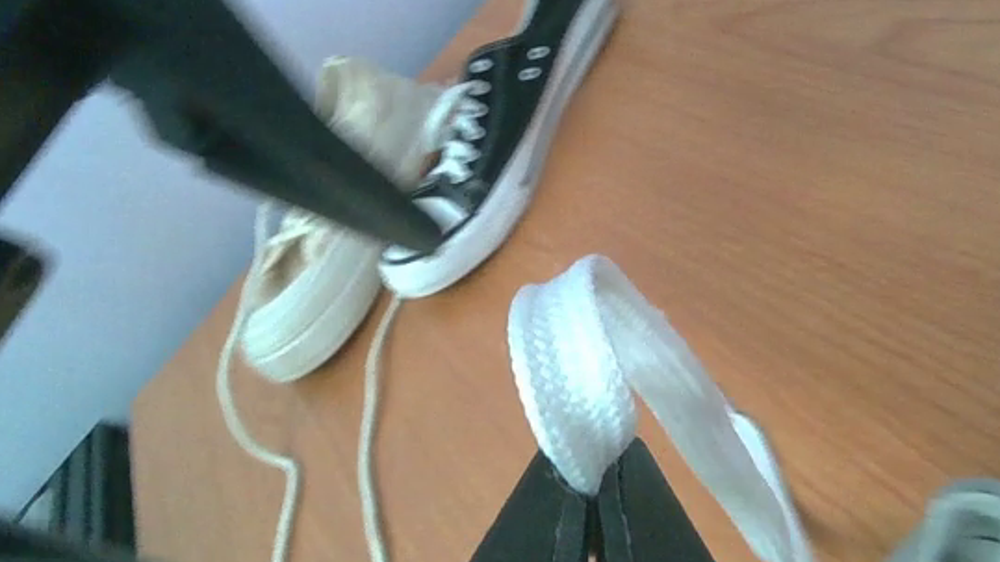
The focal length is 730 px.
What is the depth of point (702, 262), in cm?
33.4
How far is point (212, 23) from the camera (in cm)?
12.9
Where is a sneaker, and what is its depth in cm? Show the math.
Position in the image: (494, 125)
Edges: (438, 103), (543, 153)
Size in the image = sqrt((543 - 438)^2 + (153 - 103)^2) = 116 px
Physical size: about 7.3 cm
Distance from the camera = focal length * physical size / size in the image = 730 * 7.3 / 116 = 45.9 cm
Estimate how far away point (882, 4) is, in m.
0.359
